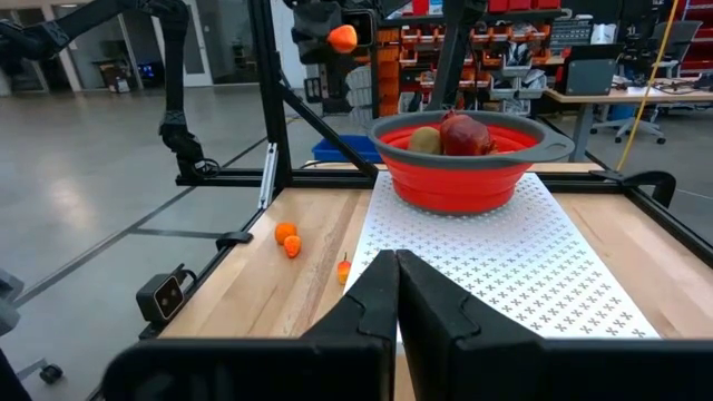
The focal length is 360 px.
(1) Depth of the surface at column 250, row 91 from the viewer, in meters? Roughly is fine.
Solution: approximately 6.64 meters
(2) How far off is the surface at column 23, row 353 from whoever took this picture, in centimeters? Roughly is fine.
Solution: approximately 160 centimeters
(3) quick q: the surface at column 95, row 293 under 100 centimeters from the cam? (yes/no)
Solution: no
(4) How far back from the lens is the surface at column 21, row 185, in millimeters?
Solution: approximately 3505 millimeters
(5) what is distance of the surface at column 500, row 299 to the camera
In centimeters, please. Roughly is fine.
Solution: approximately 27 centimeters
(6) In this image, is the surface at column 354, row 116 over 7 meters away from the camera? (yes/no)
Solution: no
